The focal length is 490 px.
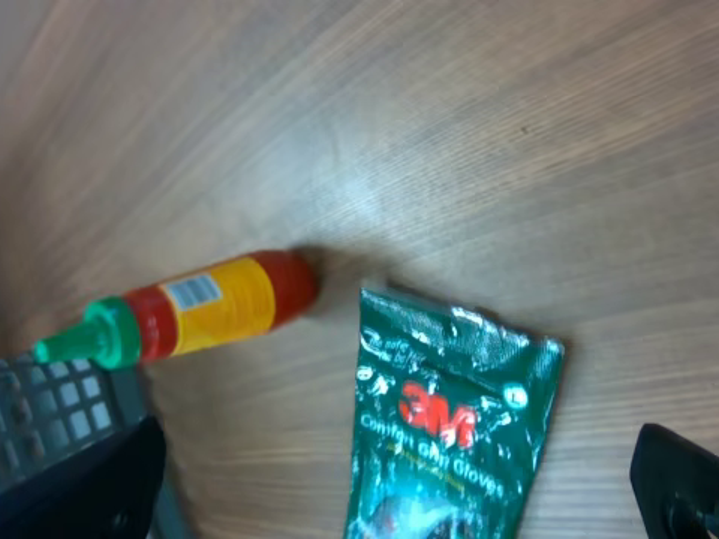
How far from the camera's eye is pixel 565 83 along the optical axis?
0.25 metres

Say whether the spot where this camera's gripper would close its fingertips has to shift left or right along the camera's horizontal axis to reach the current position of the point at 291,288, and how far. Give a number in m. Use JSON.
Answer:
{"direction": "left", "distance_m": 0.056}

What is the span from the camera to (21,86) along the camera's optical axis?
2.082ft

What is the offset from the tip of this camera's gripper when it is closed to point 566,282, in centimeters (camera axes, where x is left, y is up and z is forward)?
(-11.0, 2.7, 17.1)

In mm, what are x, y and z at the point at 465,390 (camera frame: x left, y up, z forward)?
(-67, -76, 303)

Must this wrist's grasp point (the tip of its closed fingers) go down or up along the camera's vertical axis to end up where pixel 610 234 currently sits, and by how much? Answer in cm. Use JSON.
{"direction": "up", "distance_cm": 5.3}

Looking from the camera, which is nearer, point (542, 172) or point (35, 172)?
point (542, 172)

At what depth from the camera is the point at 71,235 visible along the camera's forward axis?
0.63 meters

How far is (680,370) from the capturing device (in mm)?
237

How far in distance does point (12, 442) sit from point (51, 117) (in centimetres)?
36.7

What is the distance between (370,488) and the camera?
36.3 cm

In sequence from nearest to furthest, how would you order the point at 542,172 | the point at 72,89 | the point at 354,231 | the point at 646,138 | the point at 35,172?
the point at 646,138, the point at 542,172, the point at 354,231, the point at 72,89, the point at 35,172

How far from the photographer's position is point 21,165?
0.68m

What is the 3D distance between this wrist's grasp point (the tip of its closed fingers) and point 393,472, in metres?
0.28

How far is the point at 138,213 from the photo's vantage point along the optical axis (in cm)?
52.6

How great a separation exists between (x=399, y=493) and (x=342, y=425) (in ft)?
0.24

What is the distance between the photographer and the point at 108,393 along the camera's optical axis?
56.4cm

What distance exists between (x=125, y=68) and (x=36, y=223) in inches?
12.20

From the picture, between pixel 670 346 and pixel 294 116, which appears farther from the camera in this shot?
pixel 294 116

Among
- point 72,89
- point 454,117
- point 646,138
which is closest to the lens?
point 646,138

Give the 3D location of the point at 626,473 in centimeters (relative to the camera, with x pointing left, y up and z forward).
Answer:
(-15.2, -11.6, 26.3)

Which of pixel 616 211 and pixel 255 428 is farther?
pixel 255 428

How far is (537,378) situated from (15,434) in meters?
0.49

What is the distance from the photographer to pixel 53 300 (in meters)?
0.69

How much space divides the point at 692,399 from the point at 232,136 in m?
0.38

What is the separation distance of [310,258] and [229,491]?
290mm

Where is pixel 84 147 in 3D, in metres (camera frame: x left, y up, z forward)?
(0.308, 0.138, 0.570)
